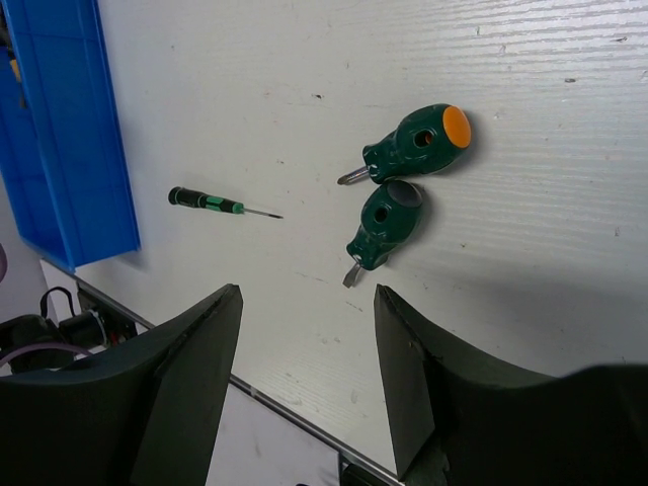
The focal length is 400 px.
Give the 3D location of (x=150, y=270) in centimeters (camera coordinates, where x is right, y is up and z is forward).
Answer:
(-22.9, -2.9, 51.9)

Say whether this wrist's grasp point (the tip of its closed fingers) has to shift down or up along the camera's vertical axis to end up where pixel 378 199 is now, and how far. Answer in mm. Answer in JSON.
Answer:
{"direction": "up", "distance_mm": 45}

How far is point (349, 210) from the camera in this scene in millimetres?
281

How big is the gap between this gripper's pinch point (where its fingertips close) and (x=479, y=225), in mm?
124

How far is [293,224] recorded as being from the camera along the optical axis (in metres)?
0.321

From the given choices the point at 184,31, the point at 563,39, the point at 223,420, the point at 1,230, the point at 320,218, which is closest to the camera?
the point at 563,39

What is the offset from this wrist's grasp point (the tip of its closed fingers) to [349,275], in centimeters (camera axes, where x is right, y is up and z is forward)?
(2.5, -0.3, 13.8)

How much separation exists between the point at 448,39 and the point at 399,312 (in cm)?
16.6

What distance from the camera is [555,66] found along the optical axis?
181mm

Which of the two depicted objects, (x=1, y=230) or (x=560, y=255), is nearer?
(x=560, y=255)

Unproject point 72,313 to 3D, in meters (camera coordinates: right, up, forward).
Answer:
(-0.498, -0.127, 0.777)

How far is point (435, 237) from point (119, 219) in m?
0.402

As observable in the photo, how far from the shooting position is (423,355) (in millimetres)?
82

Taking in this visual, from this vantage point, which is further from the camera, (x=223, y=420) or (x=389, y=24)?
(x=223, y=420)

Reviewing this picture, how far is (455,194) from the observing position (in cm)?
22.9

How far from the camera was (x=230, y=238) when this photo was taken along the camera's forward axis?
1.257 ft

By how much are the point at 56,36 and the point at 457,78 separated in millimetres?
409

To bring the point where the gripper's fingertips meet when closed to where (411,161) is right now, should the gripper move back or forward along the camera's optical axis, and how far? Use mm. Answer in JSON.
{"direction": "forward", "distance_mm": 61}

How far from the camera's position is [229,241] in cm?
38.6

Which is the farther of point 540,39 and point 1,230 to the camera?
point 1,230

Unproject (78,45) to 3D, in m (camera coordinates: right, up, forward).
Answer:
(-0.260, 0.215, 0.414)

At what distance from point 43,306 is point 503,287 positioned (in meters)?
0.772

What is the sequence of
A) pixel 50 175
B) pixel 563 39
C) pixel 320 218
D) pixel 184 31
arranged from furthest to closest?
1. pixel 50 175
2. pixel 184 31
3. pixel 320 218
4. pixel 563 39

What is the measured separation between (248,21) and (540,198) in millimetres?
238

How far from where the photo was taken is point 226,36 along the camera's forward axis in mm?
311

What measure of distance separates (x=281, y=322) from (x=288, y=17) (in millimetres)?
247

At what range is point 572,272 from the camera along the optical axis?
20.0 centimetres
